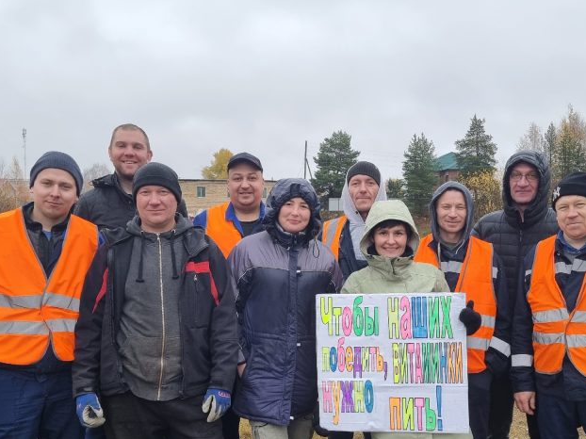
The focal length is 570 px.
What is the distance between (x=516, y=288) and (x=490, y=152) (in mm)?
53857

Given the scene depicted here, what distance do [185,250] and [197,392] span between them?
2.44 feet

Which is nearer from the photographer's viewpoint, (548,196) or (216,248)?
(216,248)

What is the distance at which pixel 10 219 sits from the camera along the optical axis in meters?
3.01

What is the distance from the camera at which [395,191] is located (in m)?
52.1

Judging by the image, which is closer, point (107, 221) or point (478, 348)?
point (478, 348)

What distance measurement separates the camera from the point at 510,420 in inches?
145

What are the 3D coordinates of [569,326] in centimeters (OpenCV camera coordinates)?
(151, 58, 303)

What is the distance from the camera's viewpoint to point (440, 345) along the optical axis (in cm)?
289

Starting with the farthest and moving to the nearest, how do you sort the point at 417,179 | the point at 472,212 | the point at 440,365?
the point at 417,179
the point at 472,212
the point at 440,365

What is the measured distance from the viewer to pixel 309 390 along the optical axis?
3088 mm

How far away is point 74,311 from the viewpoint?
9.88 ft

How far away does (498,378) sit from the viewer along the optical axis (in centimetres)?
350

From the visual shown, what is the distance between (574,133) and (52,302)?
6608 centimetres

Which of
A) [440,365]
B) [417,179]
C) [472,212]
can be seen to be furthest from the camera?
[417,179]

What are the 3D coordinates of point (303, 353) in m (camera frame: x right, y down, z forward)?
(0.06, 0.73, 3.07)

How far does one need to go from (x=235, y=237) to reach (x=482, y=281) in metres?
1.60

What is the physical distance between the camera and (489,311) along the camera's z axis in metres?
3.31

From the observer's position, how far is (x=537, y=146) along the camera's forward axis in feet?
229

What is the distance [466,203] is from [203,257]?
5.24ft

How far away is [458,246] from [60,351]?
7.53 feet

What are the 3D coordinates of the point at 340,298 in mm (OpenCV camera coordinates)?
(252, 417, 2989)

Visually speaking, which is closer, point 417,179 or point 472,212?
point 472,212
